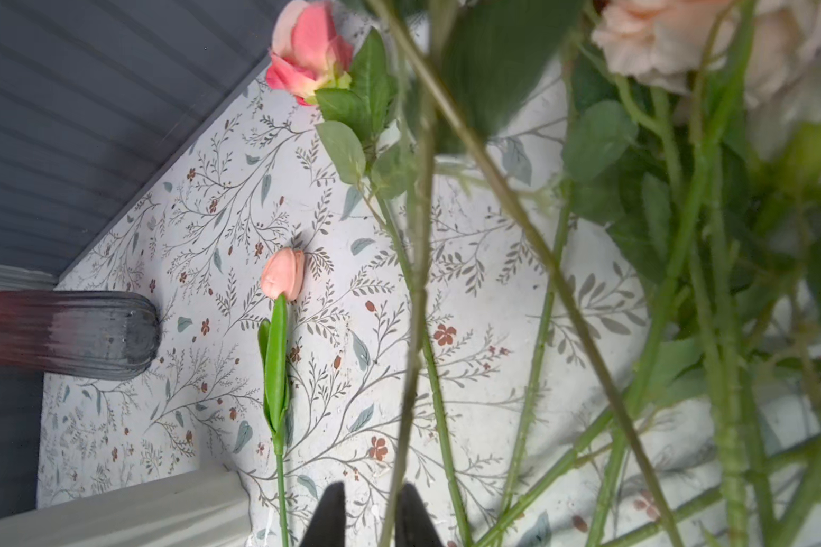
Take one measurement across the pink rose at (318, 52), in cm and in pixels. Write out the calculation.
Real size ≈ 6.6 cm
Opposite edges: (271, 48), (351, 56)
Size in the image = √((351 − 271)² + (56 − 48)²) = 80 px
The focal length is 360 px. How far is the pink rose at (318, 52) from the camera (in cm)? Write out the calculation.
Depth = focal length × real size ÷ size in the image = 360 × 6.6 ÷ 80 = 29.7 cm
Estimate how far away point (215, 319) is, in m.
0.385
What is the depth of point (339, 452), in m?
0.271
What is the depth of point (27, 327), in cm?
35.0
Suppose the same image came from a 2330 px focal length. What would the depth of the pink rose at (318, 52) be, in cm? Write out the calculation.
Depth = focal length × real size ÷ size in the image = 2330 × 6.6 ÷ 80 = 192.2 cm
